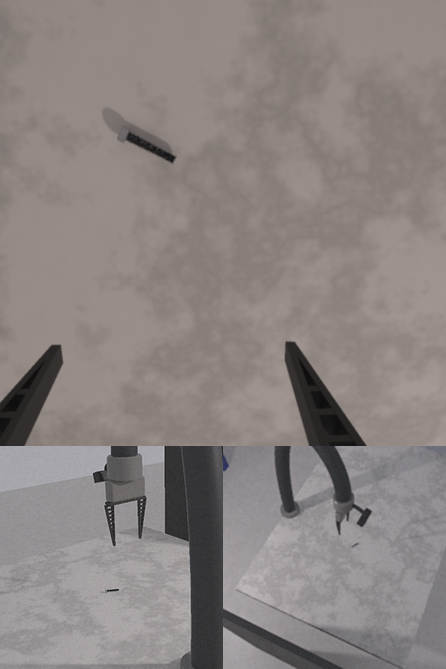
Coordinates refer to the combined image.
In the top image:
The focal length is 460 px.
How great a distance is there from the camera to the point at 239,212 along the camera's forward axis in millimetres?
273

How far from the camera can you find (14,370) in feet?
0.973

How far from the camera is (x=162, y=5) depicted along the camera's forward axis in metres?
0.239

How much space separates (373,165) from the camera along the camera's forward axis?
0.880ft

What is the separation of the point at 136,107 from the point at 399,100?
14.4cm

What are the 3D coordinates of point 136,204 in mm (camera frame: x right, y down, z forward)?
(-51, -11, 268)

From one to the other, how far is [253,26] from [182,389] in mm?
227

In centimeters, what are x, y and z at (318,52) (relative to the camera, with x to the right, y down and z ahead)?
(5.1, -9.1, 24.9)

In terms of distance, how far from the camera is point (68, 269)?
278 mm

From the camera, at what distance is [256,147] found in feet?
0.860

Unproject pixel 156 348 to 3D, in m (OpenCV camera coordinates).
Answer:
(-0.043, 0.081, 0.296)

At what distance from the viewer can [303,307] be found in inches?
11.49

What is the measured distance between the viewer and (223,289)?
28.6cm

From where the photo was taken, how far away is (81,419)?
0.309 metres

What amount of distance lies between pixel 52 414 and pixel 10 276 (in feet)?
0.338
